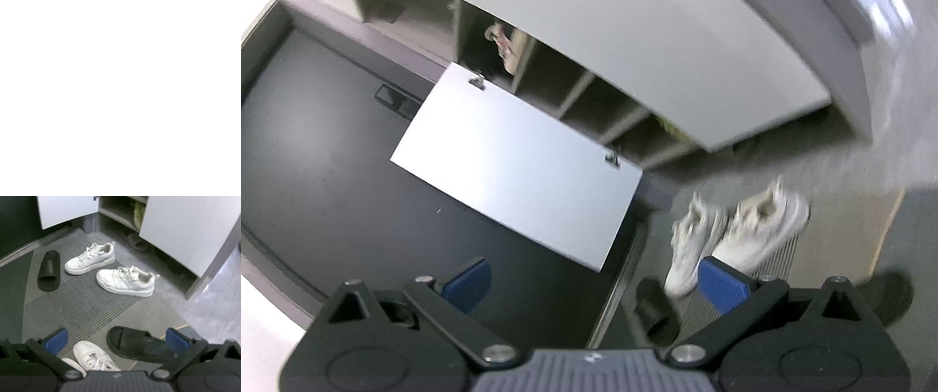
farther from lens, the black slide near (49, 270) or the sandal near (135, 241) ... the sandal
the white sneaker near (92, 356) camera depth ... 48.1 cm
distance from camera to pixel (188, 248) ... 59.7 cm
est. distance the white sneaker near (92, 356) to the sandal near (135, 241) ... 73.8 cm
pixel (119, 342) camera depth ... 56.8 cm
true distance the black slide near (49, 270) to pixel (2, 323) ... 34.8 cm
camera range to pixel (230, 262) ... 110.2 cm
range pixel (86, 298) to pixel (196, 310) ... 56.9 cm
